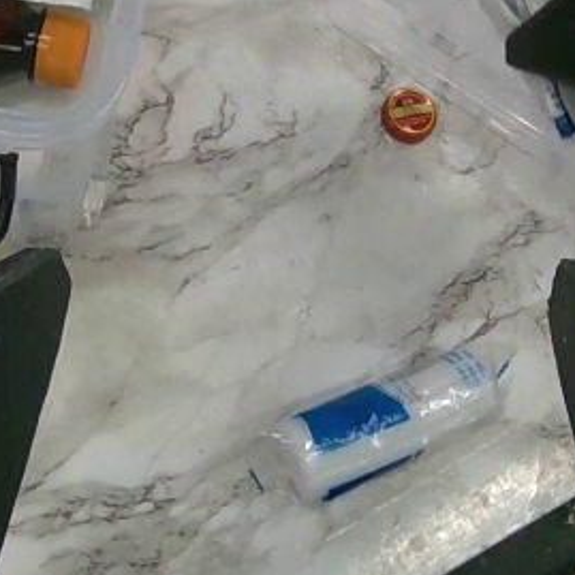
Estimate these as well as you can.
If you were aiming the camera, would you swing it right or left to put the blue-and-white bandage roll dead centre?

right

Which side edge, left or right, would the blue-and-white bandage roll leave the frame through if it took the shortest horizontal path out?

right

